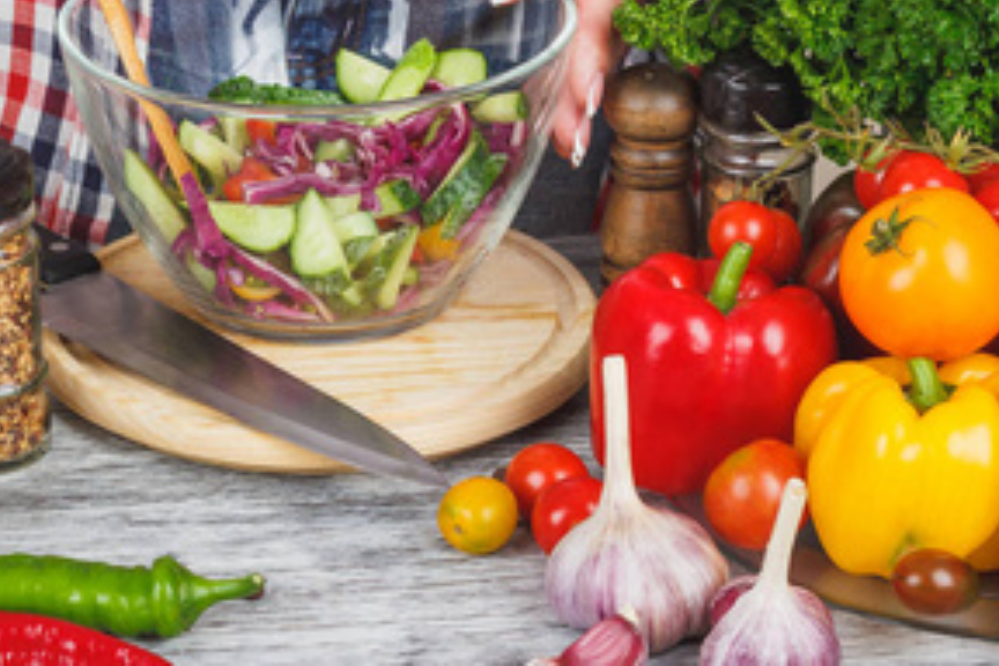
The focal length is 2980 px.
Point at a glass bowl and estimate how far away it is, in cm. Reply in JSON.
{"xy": [331, 147], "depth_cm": 122.5}
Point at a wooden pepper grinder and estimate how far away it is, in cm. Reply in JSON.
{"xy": [650, 164], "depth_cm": 130.1}
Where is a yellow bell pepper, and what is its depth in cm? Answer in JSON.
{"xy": [903, 466], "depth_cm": 108.4}
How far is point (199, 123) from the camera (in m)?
1.229
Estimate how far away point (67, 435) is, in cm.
124.7
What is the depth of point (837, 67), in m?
1.232
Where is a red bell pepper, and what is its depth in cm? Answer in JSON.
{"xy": [705, 362], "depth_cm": 115.4}
